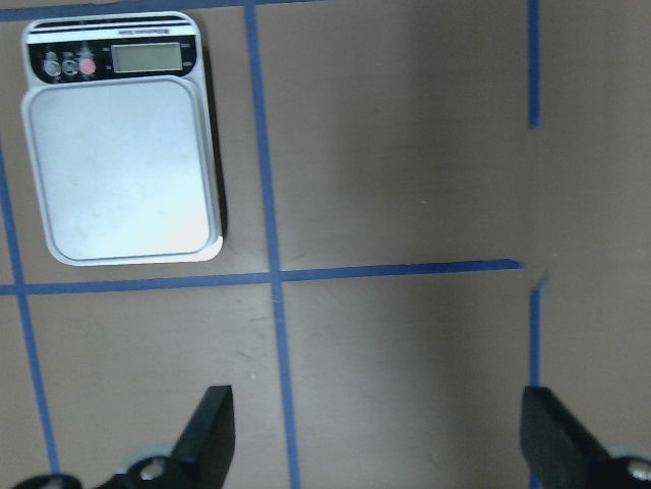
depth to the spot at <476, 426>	459 mm
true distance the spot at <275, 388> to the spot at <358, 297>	119 mm
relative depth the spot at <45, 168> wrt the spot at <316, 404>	-70 mm
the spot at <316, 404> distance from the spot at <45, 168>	316 mm
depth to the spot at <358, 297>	437 mm
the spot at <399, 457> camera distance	463 mm
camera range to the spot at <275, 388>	450 mm
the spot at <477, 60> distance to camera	405 mm
